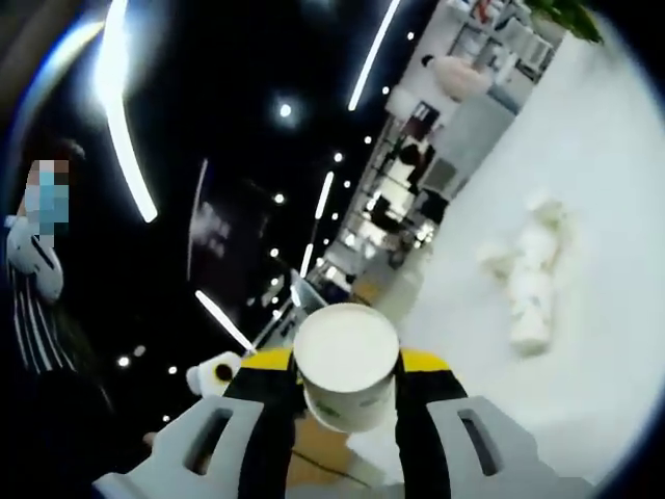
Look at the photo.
the cup seen at (x=346, y=363)–the spot at (x=329, y=164) distance ... 480 cm
further back: the cup seen at (x=346, y=363) or the spot at (x=452, y=180) ... the spot at (x=452, y=180)
range to the spot at (x=389, y=136) ... 487 cm
the spot at (x=388, y=308) distance to camera ... 421 cm
the spot at (x=478, y=335) z distance from camera ... 31 cm
the spot at (x=413, y=93) camera range ... 370 cm
depth at the spot at (x=329, y=164) ... 447 cm
